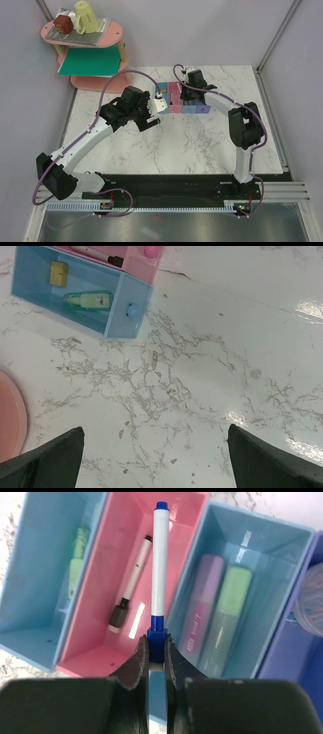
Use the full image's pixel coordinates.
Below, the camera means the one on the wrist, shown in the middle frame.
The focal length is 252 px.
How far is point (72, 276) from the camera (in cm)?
37.5
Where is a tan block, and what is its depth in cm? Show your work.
Position in the image: (59, 273)
Edges: (57, 285), (60, 261)
Apparent size = √((60 − 57)² + (285 − 261)²) = 24 px
Real size ≈ 3.4 cm
Distance = focal length × real size ÷ apparent size = 252 × 3.4 ÷ 24 = 35.7 cm
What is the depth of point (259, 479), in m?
0.103
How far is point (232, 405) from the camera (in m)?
0.325
